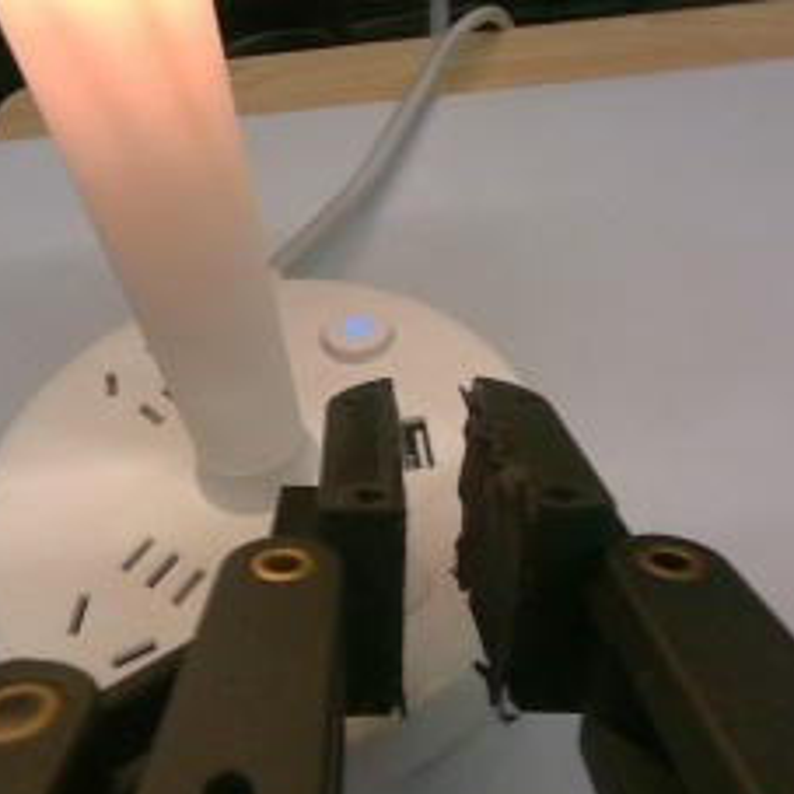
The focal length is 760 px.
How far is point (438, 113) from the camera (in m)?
0.291
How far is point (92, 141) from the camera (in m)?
0.090
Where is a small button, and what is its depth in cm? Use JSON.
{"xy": [355, 330], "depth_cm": 17.4}
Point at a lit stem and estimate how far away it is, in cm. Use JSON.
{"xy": [159, 225], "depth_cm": 10.0}
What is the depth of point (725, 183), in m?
0.248
